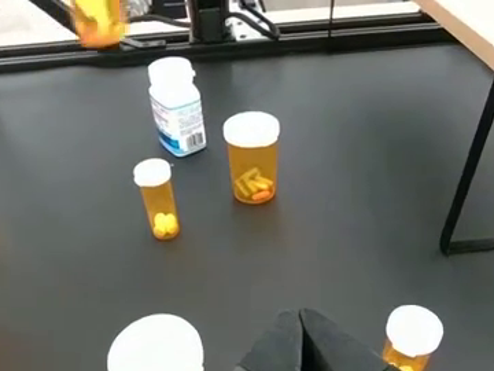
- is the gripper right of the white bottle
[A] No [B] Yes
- B
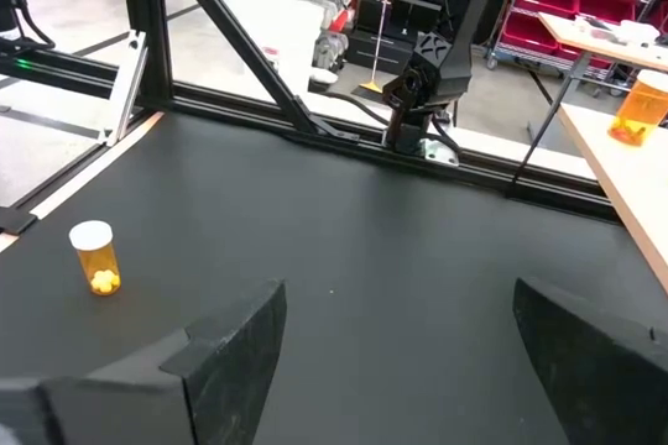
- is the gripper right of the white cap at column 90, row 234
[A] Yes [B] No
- A
